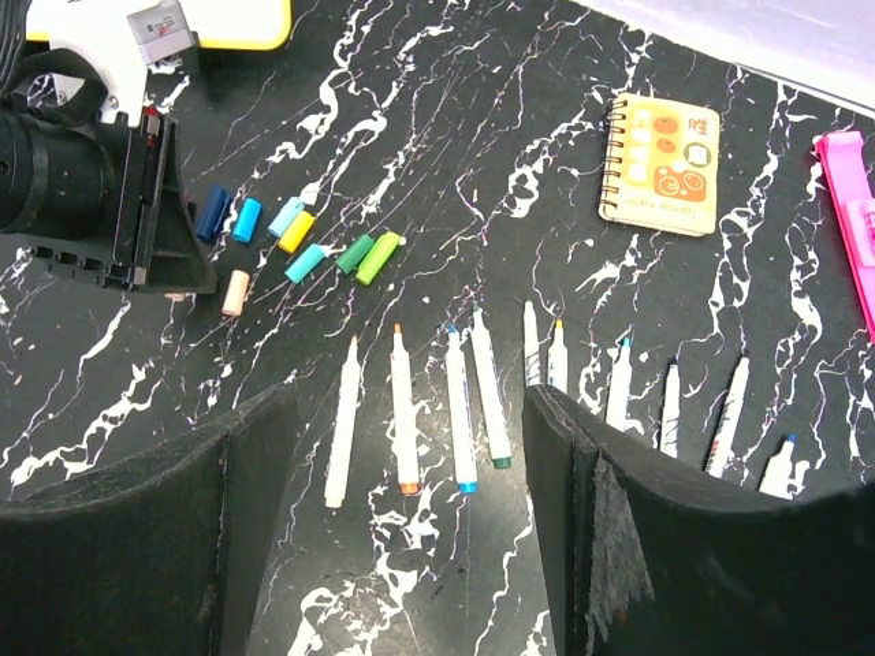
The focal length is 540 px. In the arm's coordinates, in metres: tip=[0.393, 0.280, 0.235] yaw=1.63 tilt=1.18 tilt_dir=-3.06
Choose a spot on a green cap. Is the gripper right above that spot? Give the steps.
Green cap: pixel (362, 245)
Spot straight below the gripper: (437, 453)
Offset right in the picture ≈ -0.052 m
Offset up in the picture ≈ 0.143 m
Picture right, in the arm's axes = (cos(yaw), sin(yaw)) = (cos(1.63), sin(1.63)) = (-0.059, 0.998)
Picture up, in the arm's axes = (-sin(yaw), cos(yaw)) = (-0.998, -0.059)
Move = offset right * picture right + offset up * picture up = -0.052 * (-0.059, 0.998) + 0.143 * (-0.998, -0.059) = (-0.140, -0.060) m
Target = tip + move = (0.393, 0.280) + (-0.140, -0.060) = (0.253, 0.220) m
Distance to move = sqrt((-0.140)^2 + (-0.060)^2) = 0.152 m
Lined up (within 0.02 m)? 0.152 >= 0.02, so no
